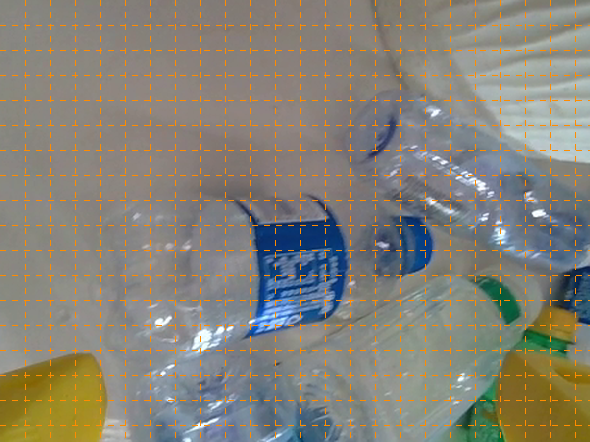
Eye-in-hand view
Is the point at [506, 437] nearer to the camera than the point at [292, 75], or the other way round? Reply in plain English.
Comparing the point at [292, 75] with the point at [506, 437], the nearer to the camera is the point at [506, 437].
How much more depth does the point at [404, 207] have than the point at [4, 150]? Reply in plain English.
Relative to the point at [4, 150], the point at [404, 207] is further back by 6.1 centimeters.
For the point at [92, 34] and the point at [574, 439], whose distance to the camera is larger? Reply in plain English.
Comparing the point at [574, 439] and the point at [92, 34], the more distant object is the point at [92, 34].
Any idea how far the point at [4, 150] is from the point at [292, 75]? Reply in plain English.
The estimated distance from the point at [292, 75] to the point at [4, 150] is 13.0 centimeters.
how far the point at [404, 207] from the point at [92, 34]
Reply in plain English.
The real-world distance between the point at [404, 207] and the point at [92, 34] is approximately 16.0 centimeters.
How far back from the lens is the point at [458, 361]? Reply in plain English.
The range from the camera to the point at [458, 361] is 24.0 centimeters.
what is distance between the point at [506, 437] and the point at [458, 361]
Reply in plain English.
Measured point to point, the point at [506, 437] and the point at [458, 361] are 15.3 centimeters apart.
